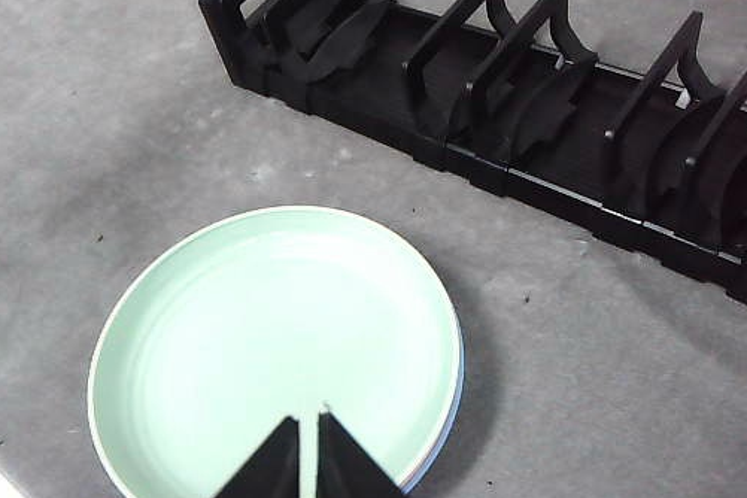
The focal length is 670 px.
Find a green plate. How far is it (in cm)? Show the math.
Pixel: (298, 312)
Edge pixels: (96, 347), (458, 396)
Apparent size = sqrt((458 - 96)^2 + (396 - 347)^2) = 365 px
Actual size: about 20.7 cm
Depth = focal length * actual size / apparent size = 670 * 20.7 / 365 = 38.0 cm
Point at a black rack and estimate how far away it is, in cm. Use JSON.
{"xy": [646, 160], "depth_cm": 37.8}
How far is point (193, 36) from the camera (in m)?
0.60
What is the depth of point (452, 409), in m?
0.34
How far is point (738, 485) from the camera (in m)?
0.31
